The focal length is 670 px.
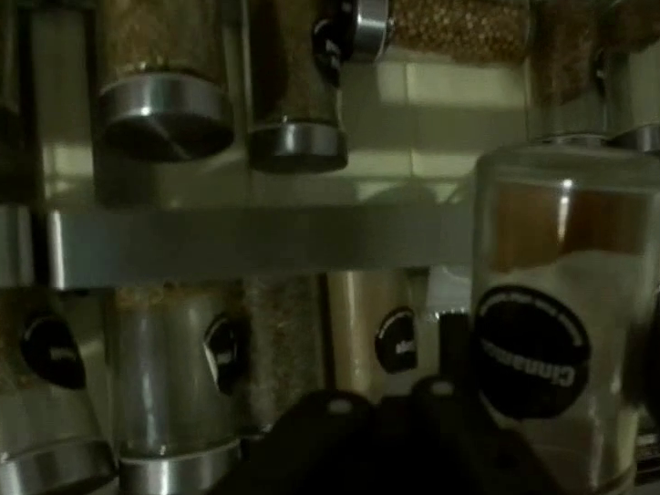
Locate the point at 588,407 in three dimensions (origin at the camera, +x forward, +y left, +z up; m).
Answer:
(0.137, -0.056, -0.035)

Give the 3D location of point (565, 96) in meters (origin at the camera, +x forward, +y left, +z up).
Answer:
(0.339, -0.123, 0.079)

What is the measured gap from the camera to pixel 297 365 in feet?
0.930

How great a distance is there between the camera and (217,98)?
0.244 m

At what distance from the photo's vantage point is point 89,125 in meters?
0.317

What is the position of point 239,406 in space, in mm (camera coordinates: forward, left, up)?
(274, 36, -64)

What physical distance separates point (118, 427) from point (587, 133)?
25.8 cm

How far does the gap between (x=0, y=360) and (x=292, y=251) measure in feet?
0.369

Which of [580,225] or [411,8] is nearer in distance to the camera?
[580,225]

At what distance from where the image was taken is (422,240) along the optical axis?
260 mm

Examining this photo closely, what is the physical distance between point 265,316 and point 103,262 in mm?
72

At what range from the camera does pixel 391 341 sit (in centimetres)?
29.2

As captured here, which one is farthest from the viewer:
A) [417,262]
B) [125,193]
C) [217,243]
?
[125,193]

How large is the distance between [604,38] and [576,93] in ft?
0.097

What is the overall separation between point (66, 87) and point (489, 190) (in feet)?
0.769

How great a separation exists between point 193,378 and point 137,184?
102mm

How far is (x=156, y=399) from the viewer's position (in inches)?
10.38

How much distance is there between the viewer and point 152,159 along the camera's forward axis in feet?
0.870

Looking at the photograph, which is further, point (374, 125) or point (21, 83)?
point (374, 125)

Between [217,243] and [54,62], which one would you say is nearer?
[217,243]

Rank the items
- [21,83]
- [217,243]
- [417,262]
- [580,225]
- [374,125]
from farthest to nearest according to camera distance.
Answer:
[374,125] → [21,83] → [417,262] → [217,243] → [580,225]

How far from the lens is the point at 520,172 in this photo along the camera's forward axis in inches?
5.33

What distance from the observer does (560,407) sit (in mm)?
138
